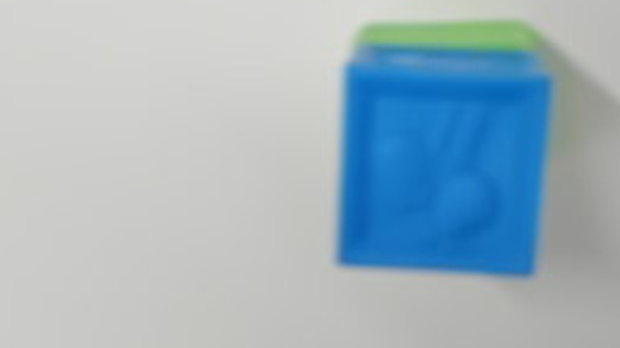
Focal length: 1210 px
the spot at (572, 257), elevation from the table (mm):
0
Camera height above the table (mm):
419
